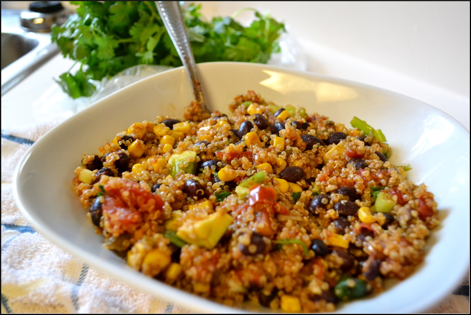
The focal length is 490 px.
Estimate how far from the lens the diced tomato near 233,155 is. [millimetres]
around 244 mm
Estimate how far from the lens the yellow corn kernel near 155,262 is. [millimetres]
around 187 mm
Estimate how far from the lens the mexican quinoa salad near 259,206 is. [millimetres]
around 208 mm
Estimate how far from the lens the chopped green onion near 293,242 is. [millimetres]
around 198 mm
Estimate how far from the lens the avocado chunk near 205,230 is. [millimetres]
around 194 mm
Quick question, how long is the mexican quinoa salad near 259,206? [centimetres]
around 15.7 cm
